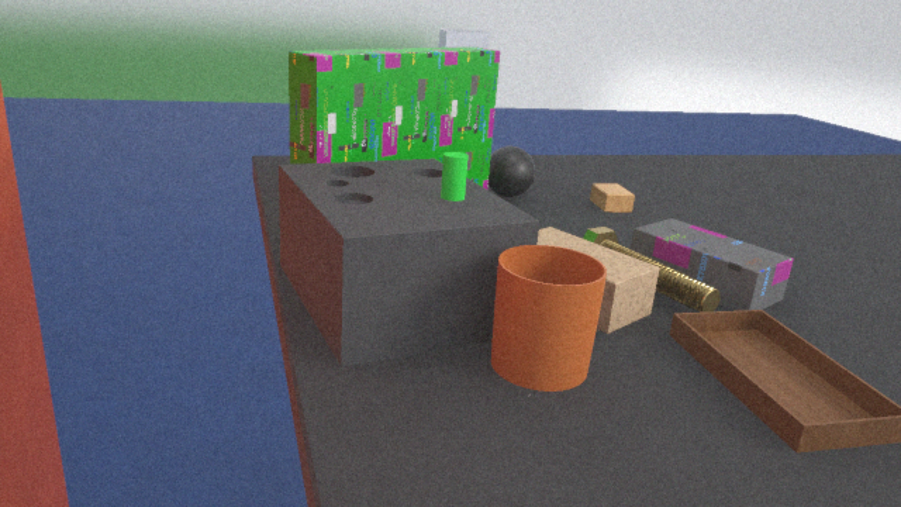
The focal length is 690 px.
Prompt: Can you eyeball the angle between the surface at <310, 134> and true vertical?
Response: around 0°

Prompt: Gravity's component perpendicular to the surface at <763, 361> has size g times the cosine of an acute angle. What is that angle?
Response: around 0°

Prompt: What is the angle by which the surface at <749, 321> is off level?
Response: around 89°

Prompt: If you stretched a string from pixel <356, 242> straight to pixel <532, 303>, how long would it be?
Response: around 0.10 m

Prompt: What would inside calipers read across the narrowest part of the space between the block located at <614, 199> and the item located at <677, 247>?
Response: around 0.12 m

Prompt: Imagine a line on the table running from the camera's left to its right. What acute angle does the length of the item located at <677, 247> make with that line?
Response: around 50°

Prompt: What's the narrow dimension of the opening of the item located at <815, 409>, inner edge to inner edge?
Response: around 0.06 m

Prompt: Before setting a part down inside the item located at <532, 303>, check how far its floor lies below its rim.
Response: around 0.06 m

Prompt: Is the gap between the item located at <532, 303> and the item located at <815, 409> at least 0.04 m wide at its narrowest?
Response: yes

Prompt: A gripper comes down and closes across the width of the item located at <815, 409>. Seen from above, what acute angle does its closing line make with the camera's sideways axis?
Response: around 15°

